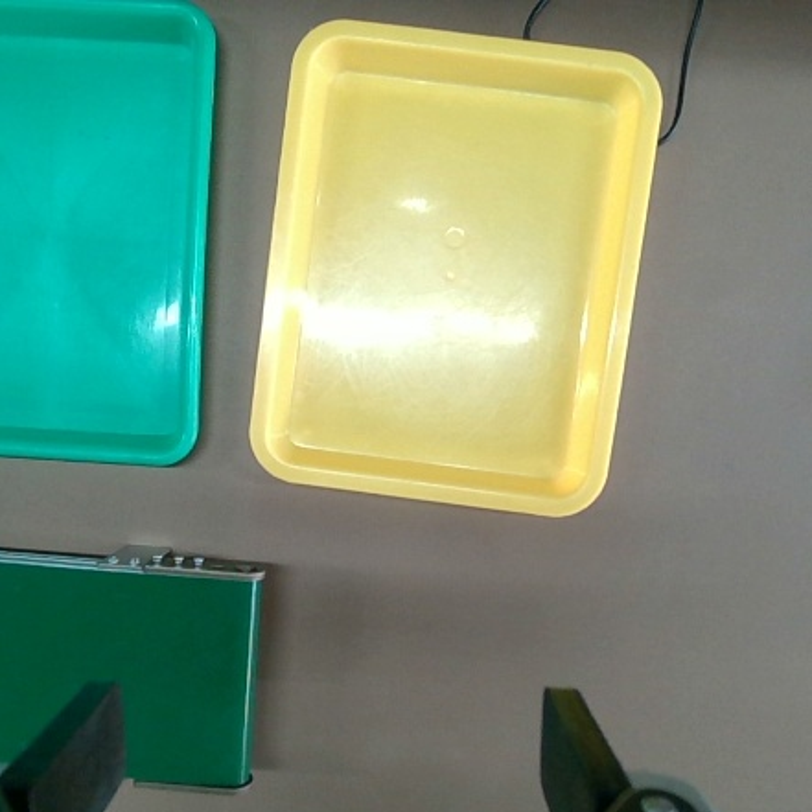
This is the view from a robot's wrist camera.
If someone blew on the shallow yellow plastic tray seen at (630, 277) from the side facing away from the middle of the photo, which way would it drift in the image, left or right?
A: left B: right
A
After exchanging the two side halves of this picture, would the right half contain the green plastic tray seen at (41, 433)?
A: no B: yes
B
